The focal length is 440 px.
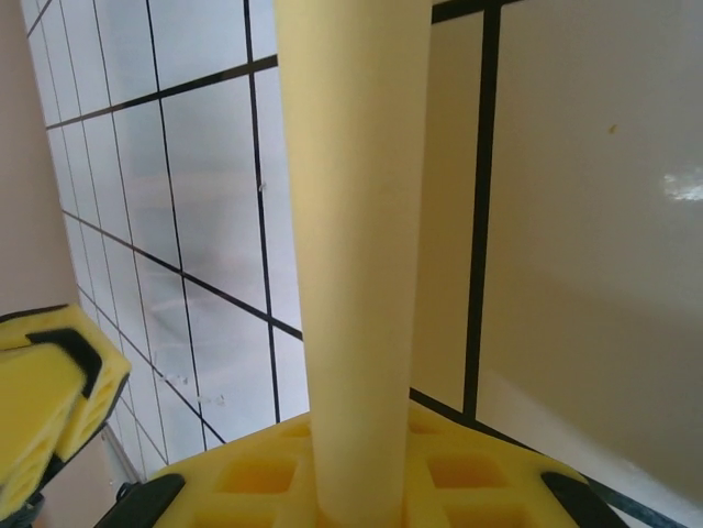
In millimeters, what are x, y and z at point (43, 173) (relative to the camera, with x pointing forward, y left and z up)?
(551, 395, 122)

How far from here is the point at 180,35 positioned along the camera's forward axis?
199mm

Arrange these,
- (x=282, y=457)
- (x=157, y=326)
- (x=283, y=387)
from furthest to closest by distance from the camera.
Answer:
(x=157, y=326) > (x=283, y=387) > (x=282, y=457)

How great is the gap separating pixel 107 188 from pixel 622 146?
378mm

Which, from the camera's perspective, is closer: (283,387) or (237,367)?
(283,387)

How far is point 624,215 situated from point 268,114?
12.2cm

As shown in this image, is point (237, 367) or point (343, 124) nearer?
point (343, 124)

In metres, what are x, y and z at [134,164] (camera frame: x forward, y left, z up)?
(0.288, 0.145, 0.070)

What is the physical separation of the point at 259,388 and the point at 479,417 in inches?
4.96

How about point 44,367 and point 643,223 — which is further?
point 44,367

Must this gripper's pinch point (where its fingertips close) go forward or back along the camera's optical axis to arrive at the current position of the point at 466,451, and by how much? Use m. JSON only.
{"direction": "back", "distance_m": 0.024}

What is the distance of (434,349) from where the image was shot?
11.9 cm

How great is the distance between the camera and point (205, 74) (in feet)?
0.62

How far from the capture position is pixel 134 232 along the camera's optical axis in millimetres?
320

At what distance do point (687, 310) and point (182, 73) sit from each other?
0.21 m

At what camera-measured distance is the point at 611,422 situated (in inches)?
3.43

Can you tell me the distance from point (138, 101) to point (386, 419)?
27.2 cm

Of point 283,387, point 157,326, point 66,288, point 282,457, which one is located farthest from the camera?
point 66,288

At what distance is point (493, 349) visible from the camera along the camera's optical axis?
105mm

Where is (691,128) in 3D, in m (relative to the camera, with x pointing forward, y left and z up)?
(0.069, -0.054, 0.022)

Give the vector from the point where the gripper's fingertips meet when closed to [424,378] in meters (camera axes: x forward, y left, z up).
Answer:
(0.031, -0.019, 0.003)

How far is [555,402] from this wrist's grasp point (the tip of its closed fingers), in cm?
4.3

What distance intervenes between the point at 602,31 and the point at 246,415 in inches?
8.55

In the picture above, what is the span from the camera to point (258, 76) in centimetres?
15.8

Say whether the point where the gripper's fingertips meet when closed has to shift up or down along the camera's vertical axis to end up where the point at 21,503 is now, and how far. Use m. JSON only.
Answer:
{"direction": "down", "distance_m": 0.044}

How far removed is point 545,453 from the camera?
0.10 meters

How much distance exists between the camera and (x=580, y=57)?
78 mm
